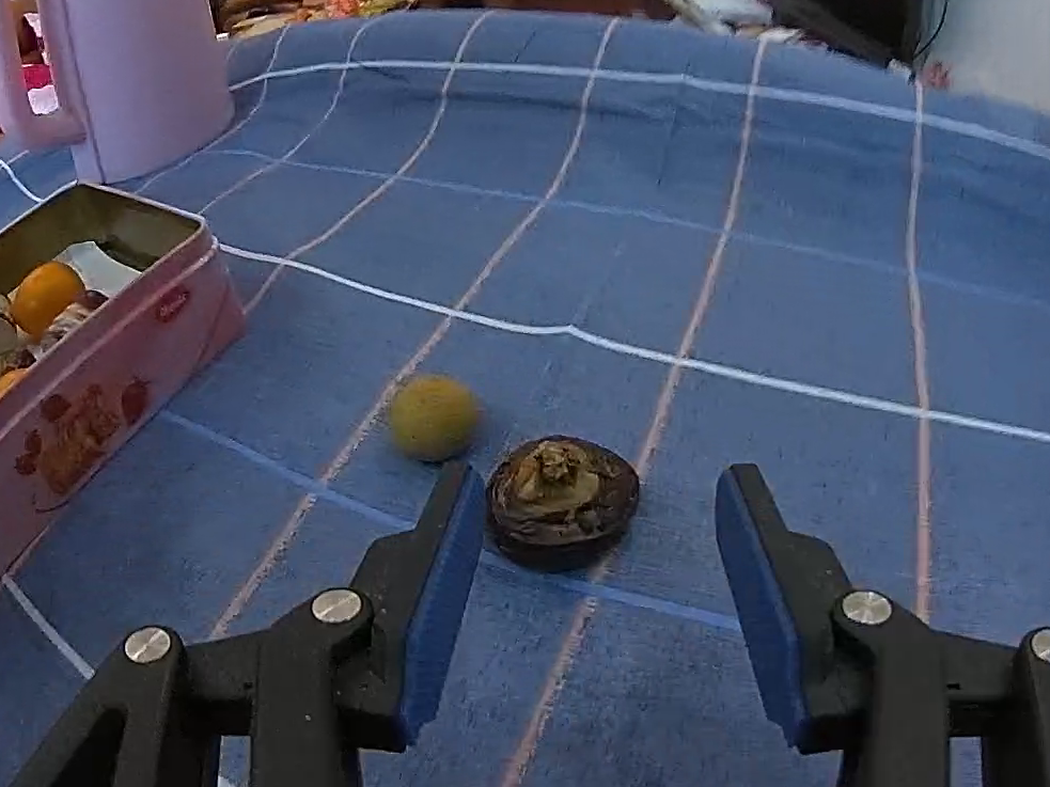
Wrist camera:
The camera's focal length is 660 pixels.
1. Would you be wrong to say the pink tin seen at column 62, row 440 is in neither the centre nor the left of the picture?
yes
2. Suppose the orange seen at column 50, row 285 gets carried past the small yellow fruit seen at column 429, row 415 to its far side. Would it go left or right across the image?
right
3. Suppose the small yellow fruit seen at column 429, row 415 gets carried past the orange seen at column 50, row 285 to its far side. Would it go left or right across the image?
left
